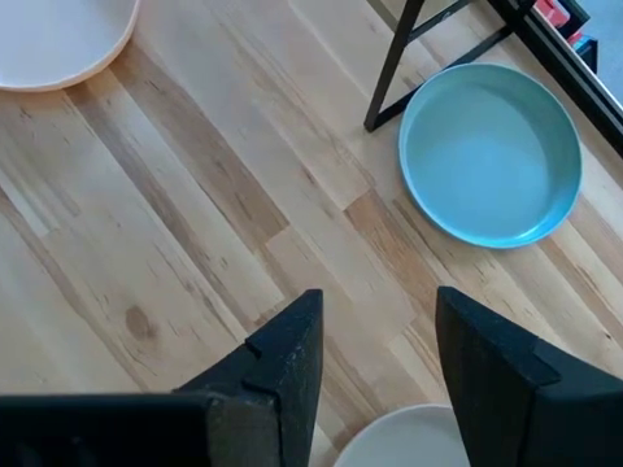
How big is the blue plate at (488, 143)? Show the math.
True size ≈ 18.5 cm
Edge pixels: (489, 65), (489, 247)
Apparent size = 247 - 65 = 182 px
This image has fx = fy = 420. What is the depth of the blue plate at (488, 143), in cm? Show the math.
Depth = focal length · true size / apparent size = 420 · 18.5 / 182 = 42.7 cm
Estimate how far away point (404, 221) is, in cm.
39.9
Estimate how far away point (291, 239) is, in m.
0.382
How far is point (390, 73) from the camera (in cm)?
31.3
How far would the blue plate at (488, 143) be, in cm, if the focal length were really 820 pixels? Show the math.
Depth = focal length · true size / apparent size = 820 · 18.5 / 182 = 83.4 cm
